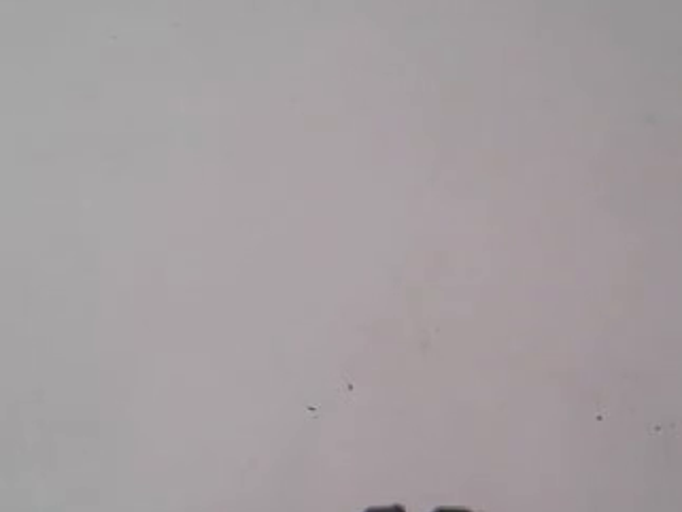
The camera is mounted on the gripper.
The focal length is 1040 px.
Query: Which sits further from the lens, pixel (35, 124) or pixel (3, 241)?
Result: pixel (35, 124)
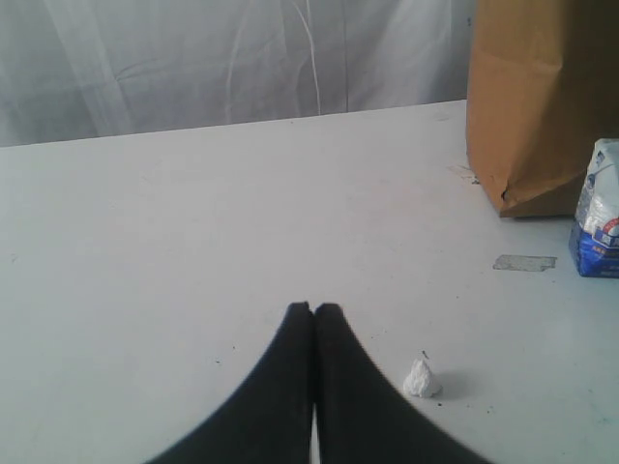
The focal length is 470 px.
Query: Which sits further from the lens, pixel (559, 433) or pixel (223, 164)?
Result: pixel (223, 164)
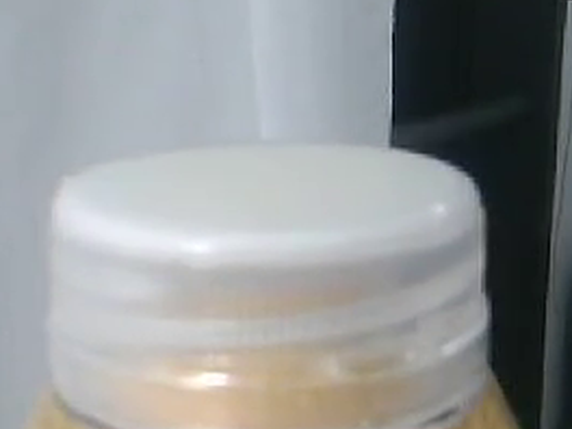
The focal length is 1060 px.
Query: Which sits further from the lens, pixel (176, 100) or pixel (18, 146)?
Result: pixel (176, 100)
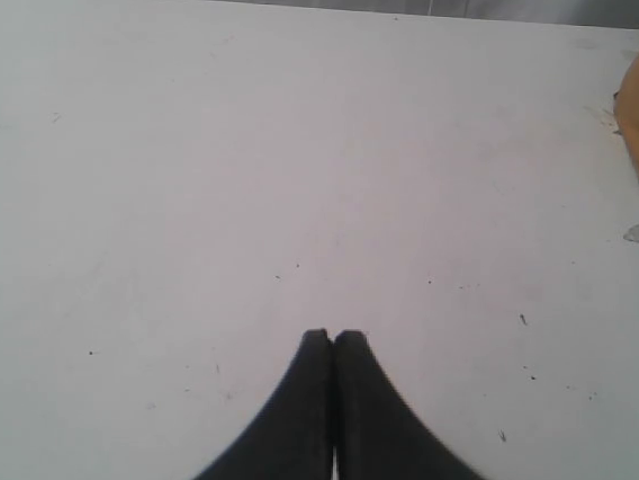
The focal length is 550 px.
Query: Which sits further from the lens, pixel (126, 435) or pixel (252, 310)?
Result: pixel (252, 310)
